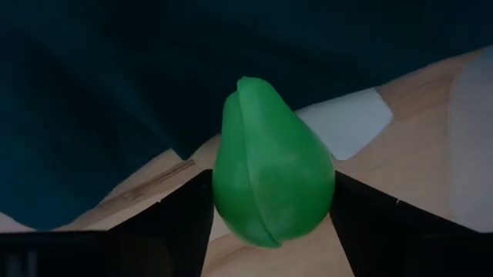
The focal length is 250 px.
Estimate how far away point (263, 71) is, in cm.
10.7
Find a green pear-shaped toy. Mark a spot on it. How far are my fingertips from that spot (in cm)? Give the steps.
Where the fingertips would meet: pixel (271, 184), depth ≈ 11.0 cm
Green pear-shaped toy: pixel (274, 176), depth ≈ 8.0 cm
Ahead = object depth - fingertip depth = 8.0 - 11.0 = -3.0 cm
Right of the fingertips ≈ -0.2 cm
Down from the fingertips ≈ -0.8 cm
Distance = √(ahead² + right² + down²) = √((-3.0)² + (-0.2)² + (-0.8)²) = 3.1 cm
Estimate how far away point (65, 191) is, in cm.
12.0
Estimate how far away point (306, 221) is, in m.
0.084
